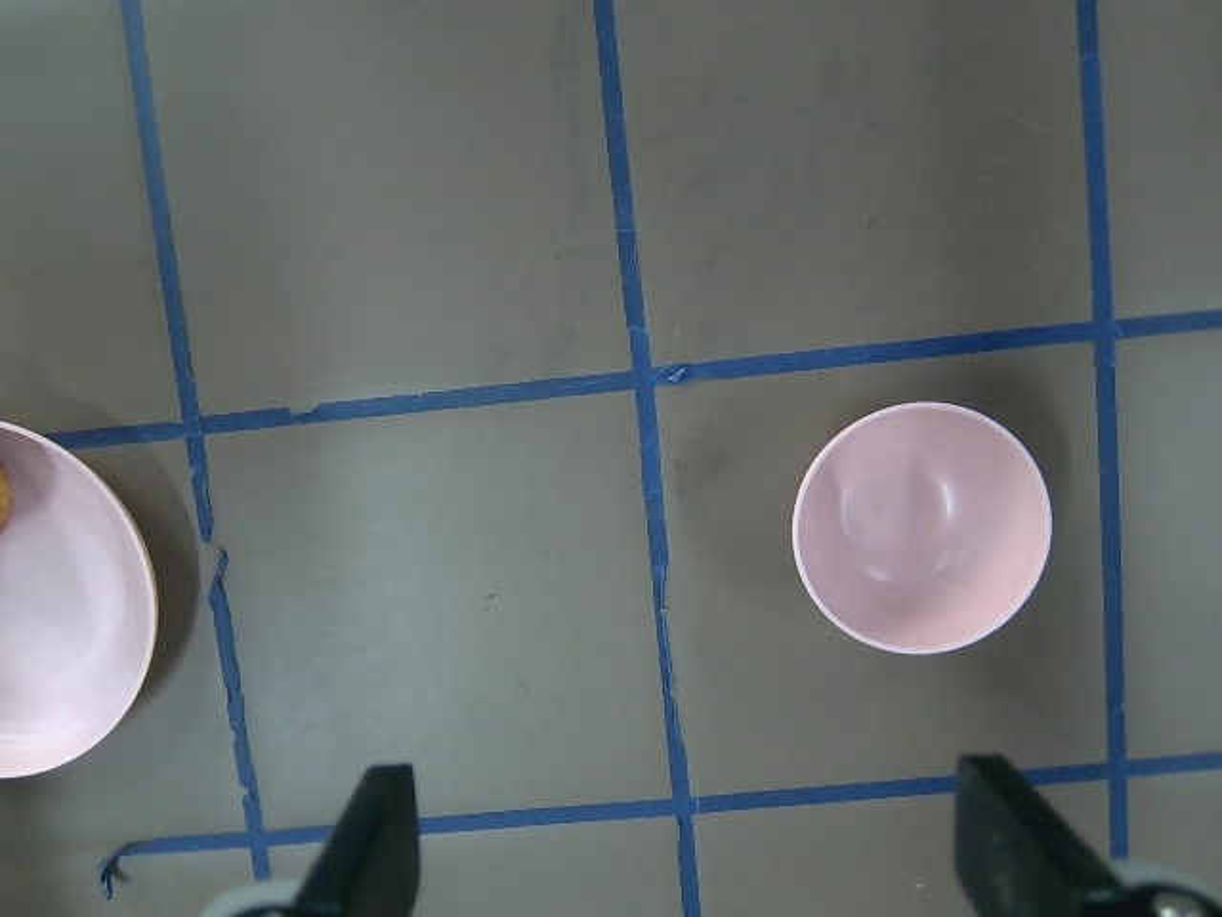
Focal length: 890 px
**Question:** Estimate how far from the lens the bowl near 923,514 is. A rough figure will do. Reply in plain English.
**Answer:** The bowl near 923,514 is at a depth of 46 cm.

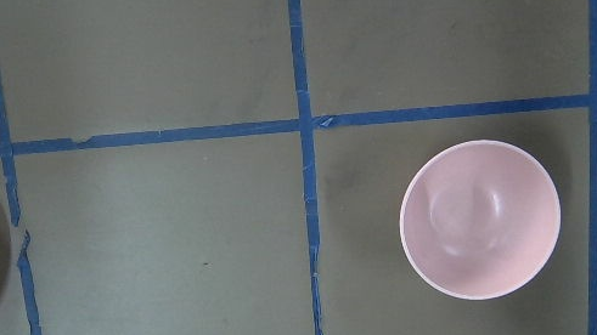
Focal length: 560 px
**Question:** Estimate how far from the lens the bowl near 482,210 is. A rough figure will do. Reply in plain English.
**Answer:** The bowl near 482,210 is at a depth of 47 cm.

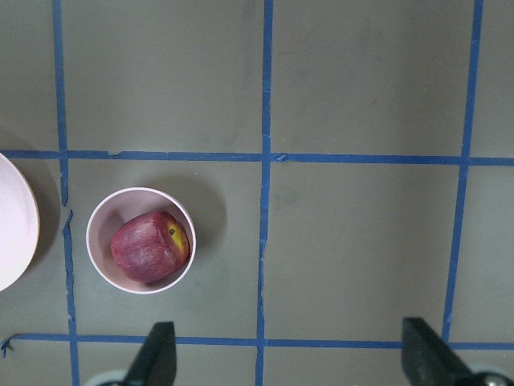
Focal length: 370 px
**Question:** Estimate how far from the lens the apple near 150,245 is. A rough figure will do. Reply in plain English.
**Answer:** The apple near 150,245 is at a depth of 39 cm.

